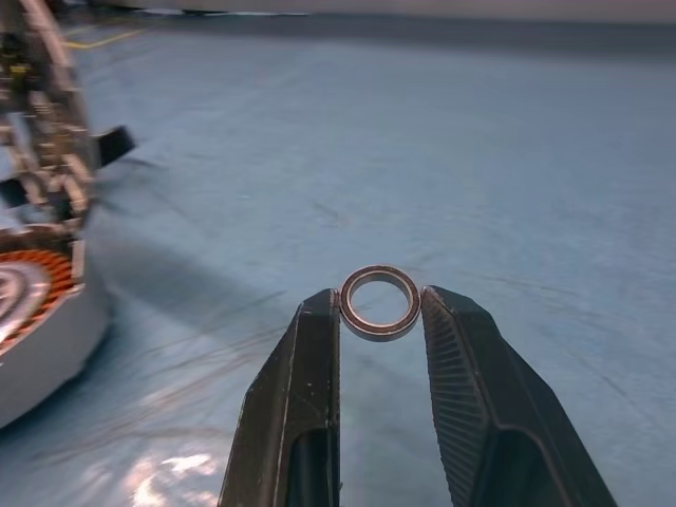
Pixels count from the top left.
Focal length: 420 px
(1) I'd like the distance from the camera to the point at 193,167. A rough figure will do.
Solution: Roughly 29 centimeters from the viewpoint.
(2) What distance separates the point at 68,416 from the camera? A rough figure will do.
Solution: Roughly 15 centimeters.
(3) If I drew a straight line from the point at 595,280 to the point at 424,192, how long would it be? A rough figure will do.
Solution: 10 centimeters
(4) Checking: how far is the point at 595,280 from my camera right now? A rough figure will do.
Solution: Estimated at 17 centimeters.
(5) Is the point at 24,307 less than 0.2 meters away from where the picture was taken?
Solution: Yes
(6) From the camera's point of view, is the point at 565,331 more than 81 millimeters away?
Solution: Yes
